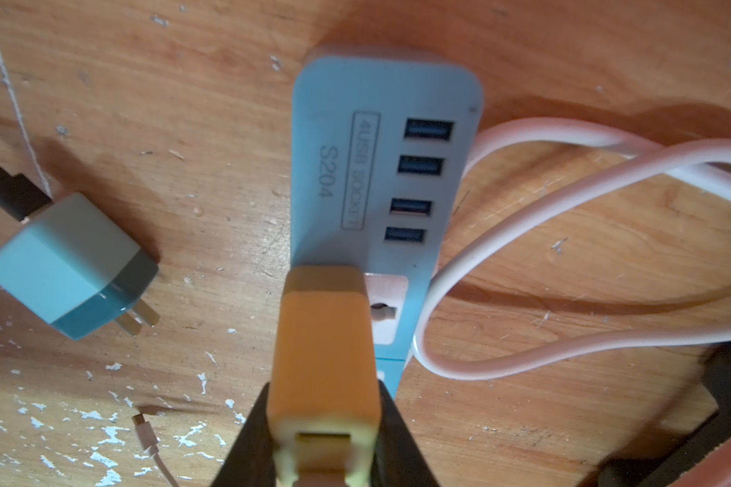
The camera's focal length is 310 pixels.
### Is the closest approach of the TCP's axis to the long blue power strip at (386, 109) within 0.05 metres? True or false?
False

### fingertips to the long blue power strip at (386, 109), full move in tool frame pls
0.016 metres right; 0.077 metres up; 0.022 metres forward

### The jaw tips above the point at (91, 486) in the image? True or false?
True

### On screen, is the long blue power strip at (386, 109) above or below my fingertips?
Above

